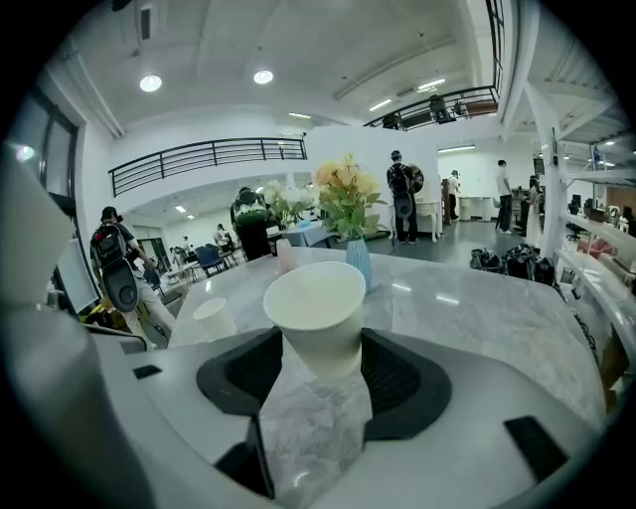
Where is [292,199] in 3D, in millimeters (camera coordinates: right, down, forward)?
(-81, -162, 401)

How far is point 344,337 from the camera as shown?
0.251 ft

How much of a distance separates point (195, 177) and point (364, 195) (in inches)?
185.29

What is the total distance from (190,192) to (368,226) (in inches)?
192.30

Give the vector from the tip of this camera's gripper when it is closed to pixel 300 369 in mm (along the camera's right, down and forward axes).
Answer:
(-23, 109, 78)

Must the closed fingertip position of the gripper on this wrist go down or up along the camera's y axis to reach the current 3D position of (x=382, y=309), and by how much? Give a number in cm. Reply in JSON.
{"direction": "down", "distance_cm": 4.9}

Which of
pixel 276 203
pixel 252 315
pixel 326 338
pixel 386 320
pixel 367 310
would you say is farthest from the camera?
pixel 276 203

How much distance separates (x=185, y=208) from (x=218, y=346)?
5.75 m

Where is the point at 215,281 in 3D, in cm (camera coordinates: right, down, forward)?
(-50.3, 11.8, 61.8)

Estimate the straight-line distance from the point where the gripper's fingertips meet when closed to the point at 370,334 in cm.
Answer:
4.4

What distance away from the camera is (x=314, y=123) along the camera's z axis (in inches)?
185.63

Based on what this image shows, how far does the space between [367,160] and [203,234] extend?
526.7cm

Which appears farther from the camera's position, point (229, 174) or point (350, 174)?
point (229, 174)

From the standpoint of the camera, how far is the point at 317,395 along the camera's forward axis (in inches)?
5.72

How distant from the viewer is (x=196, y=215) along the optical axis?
387.2cm

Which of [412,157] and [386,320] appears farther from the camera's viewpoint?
[412,157]

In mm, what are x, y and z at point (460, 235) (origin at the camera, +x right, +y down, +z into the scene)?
(2986, -468, 2525)

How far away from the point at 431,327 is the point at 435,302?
2.74 inches

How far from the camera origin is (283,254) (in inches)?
19.26

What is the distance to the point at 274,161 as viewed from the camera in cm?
412.0

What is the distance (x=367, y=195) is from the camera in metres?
0.29

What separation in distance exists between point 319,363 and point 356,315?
0.156ft

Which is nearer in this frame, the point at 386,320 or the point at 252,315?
the point at 386,320

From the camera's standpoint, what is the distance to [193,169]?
286.9 centimetres

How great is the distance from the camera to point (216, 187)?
3.53 metres

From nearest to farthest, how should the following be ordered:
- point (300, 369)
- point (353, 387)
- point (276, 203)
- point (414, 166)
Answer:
1. point (353, 387)
2. point (300, 369)
3. point (276, 203)
4. point (414, 166)

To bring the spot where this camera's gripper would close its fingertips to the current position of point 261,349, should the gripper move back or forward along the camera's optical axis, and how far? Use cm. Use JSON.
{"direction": "back", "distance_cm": 3.7}
